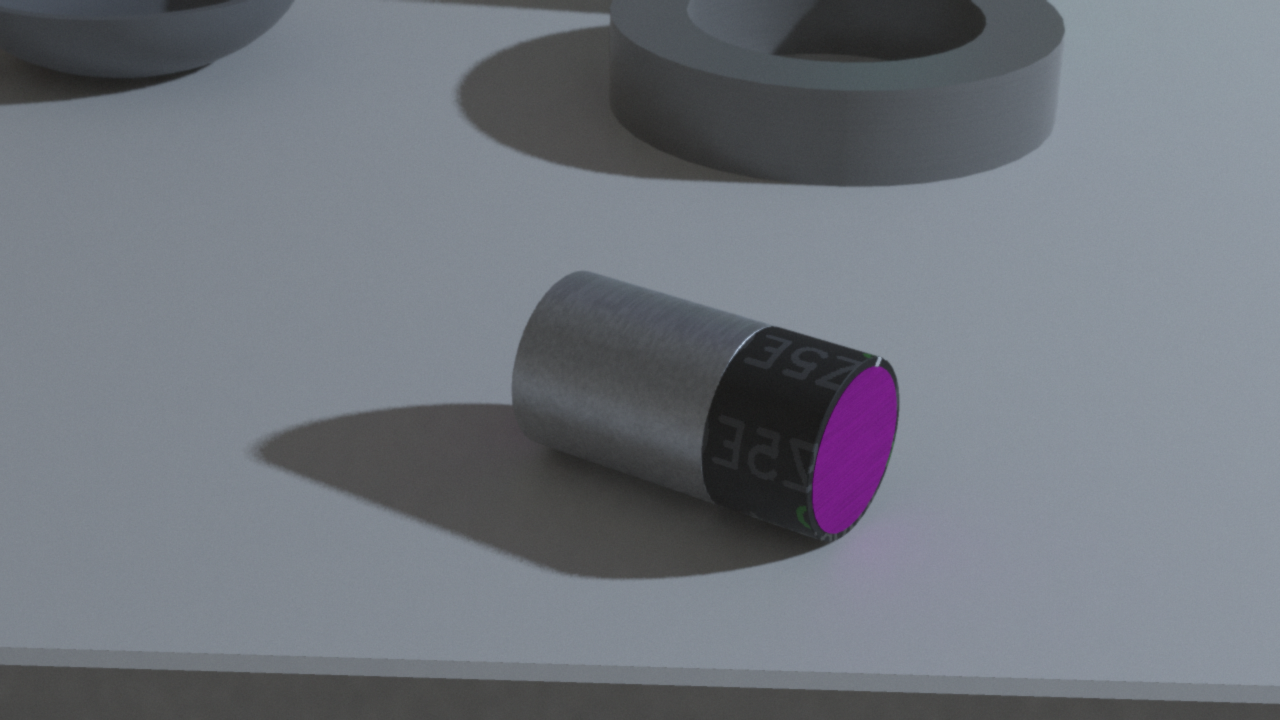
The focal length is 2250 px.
> What's the camera's distance to the battery at (707, 403)? Round it.
0.38 m
> How far are point (662, 10) and the battery at (707, 403) from each other? Round it.
0.22 m
> I'm trying to tell which is farther from the camera, point (208, 212) or point (1066, 49).
Point (1066, 49)
> Relative to the camera, is point (795, 320) nearer than point (610, 322)?
No
> Is point (662, 10) more than 0.96 m from where the picture was taken?
No
> So is point (749, 27) further from the camera than 1.2 m, would you say?
No
> Report the depth value at point (1245, 631). Round it.
0.37 m
